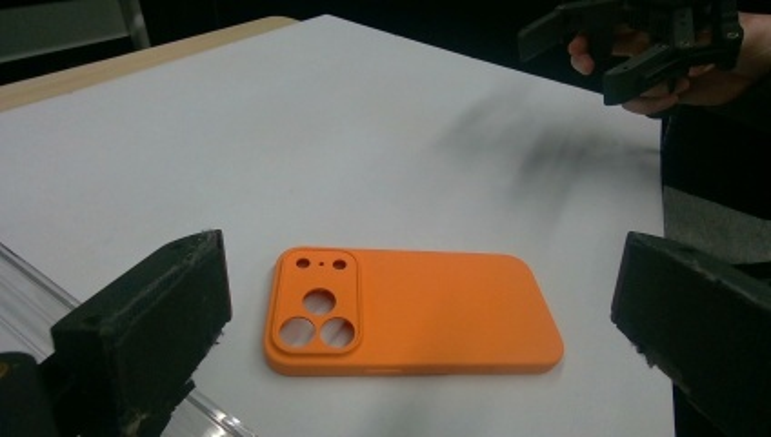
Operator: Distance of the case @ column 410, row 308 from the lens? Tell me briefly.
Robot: From where the picture was taken, the case @ column 410, row 308 is about 20.7cm away.
